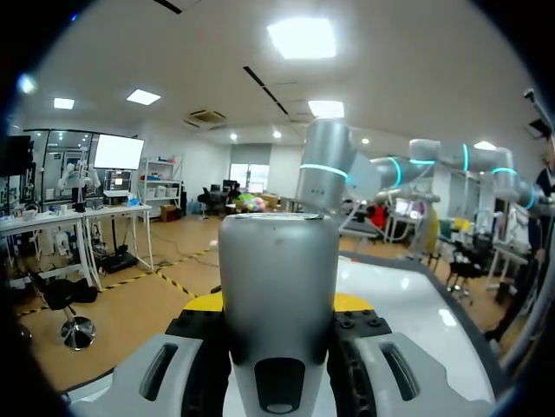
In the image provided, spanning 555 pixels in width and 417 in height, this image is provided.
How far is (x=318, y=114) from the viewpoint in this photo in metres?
3.14

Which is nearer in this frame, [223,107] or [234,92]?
[234,92]

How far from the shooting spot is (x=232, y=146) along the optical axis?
547.9 cm

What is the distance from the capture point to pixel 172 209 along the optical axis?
3.90 metres

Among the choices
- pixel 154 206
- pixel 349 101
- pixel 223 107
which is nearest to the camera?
pixel 349 101

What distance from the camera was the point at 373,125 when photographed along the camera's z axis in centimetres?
313.3

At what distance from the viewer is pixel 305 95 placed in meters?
2.54

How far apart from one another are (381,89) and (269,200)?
7.973 ft

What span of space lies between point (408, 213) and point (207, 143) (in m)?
5.82

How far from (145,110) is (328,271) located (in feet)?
15.26

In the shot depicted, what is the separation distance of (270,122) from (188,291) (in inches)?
153.86

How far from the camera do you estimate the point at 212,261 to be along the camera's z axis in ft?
7.38

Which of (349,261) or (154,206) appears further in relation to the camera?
(154,206)

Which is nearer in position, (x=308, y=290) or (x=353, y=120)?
(x=308, y=290)

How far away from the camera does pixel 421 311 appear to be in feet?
1.08

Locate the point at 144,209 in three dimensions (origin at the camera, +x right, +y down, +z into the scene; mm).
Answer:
(-1335, -50, 1422)

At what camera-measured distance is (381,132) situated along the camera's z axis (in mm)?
3359

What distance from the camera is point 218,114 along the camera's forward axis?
3453 mm

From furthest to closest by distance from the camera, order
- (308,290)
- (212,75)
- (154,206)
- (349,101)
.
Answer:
(154,206), (349,101), (212,75), (308,290)

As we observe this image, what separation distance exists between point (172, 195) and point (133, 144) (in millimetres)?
2973

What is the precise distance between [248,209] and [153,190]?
3012 mm

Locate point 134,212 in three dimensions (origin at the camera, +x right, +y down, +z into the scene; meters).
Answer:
(-1.369, -0.023, 1.311)

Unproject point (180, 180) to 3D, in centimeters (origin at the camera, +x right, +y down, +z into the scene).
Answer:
(-272.8, -93.5, 437.4)
